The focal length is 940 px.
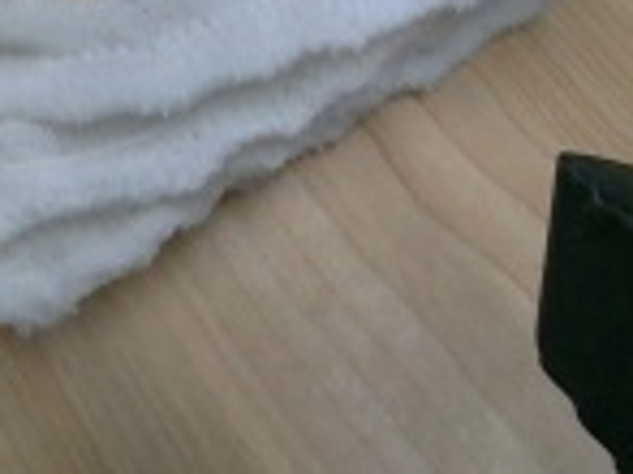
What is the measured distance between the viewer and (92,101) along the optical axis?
13.6 centimetres

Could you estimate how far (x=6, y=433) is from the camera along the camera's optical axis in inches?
5.37

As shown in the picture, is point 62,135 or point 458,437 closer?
point 62,135

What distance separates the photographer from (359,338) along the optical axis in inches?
6.23

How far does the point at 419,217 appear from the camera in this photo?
0.169 metres

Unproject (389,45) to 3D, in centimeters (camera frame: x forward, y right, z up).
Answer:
(15.6, 1.2, 3.2)

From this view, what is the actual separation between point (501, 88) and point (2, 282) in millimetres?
102

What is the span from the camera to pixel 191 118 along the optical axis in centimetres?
14.4

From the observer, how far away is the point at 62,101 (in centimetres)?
13.5

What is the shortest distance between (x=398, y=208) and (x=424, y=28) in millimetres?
32

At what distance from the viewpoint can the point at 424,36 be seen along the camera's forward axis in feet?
0.529

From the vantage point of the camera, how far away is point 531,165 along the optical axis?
18.0 cm

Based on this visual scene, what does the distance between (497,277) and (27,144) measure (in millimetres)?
84

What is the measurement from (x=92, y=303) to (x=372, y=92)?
0.061 metres

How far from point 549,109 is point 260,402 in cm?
8.2

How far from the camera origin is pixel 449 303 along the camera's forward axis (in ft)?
0.543

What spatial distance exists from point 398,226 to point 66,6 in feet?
0.225

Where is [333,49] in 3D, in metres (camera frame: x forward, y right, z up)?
(0.149, 0.002, 0.030)

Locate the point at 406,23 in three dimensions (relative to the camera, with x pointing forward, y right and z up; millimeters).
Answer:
(153, 14, 35)
